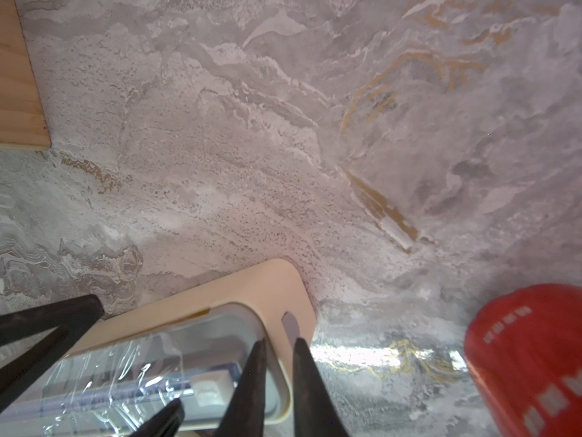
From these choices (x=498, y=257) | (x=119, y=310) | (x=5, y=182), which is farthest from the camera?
(x=5, y=182)

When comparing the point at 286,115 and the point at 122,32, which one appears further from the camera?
the point at 122,32

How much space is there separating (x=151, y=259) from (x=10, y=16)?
0.223m

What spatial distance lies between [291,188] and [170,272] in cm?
11.6

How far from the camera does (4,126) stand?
17.5 centimetres

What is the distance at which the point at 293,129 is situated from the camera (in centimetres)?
14.3

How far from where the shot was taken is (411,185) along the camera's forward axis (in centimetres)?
13.1

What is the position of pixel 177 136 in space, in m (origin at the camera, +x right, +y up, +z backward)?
(-0.080, 0.054, -0.166)

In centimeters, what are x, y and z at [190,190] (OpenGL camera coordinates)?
(-7.2, 1.9, -16.9)

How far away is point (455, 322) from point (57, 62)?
0.331 meters

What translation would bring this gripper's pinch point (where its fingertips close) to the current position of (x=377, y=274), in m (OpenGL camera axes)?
(0.054, 0.019, -0.046)

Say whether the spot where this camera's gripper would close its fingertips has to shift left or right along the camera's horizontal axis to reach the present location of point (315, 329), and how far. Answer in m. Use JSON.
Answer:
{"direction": "right", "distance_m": 0.020}

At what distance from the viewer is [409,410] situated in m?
0.149

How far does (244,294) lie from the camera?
0.347ft

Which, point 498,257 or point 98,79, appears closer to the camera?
point 498,257

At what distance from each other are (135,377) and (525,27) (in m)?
0.232

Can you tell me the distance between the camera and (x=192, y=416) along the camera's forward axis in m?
0.111

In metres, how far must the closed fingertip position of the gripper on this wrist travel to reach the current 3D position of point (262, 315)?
0.014

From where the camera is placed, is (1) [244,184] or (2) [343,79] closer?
(2) [343,79]

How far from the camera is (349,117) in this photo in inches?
5.27

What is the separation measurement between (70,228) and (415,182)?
279 millimetres

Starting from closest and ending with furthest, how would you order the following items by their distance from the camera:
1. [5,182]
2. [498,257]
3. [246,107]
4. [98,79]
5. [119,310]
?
[498,257] < [246,107] < [98,79] < [119,310] < [5,182]

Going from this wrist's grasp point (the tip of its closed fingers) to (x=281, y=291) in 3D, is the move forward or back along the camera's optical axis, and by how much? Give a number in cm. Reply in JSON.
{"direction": "forward", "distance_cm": 2.8}

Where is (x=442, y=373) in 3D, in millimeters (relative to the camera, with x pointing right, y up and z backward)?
(82, -79, -141)

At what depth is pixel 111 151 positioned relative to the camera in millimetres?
185

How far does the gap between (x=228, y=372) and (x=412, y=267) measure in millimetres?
104

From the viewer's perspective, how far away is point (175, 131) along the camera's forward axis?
6.52 inches
